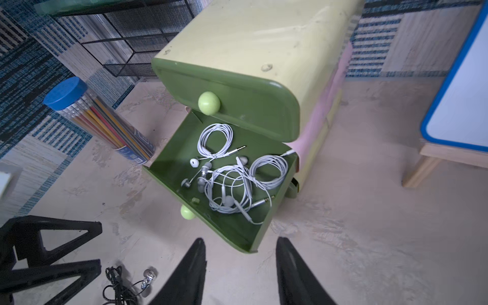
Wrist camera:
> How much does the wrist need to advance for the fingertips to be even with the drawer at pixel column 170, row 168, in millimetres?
194 millimetres
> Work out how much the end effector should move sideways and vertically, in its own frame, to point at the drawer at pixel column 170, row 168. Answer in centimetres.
Left 12.7 centimetres; down 7.3 centimetres
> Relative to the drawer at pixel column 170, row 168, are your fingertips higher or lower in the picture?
Lower
